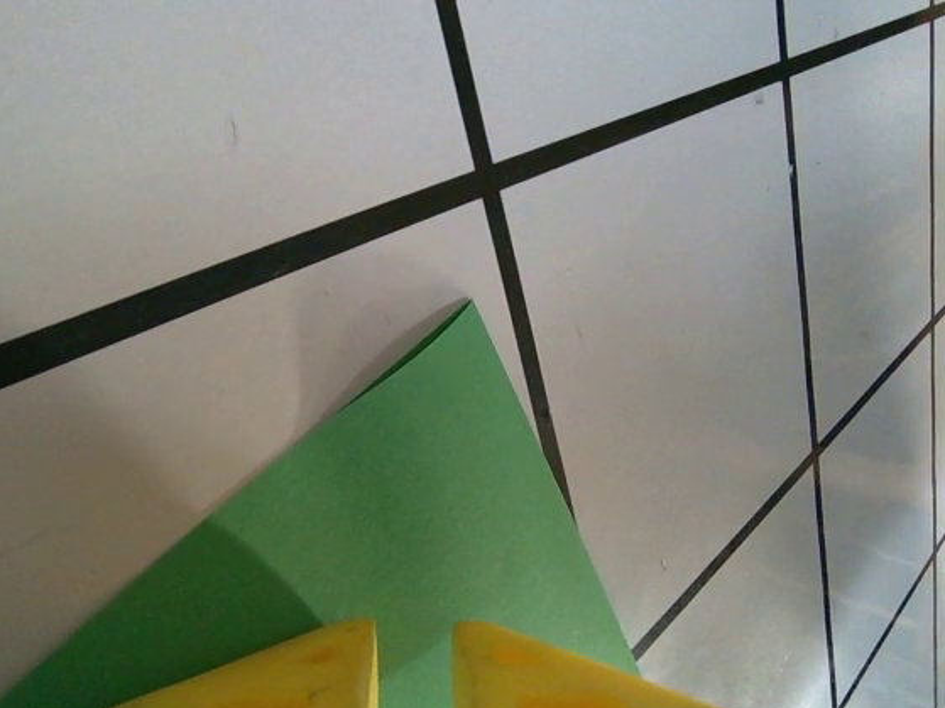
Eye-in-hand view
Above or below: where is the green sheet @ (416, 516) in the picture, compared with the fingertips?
Above.
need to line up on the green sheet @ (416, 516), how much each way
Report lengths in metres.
Right by 0.001 m / up by 0.015 m.
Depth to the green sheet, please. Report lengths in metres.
0.098 m.
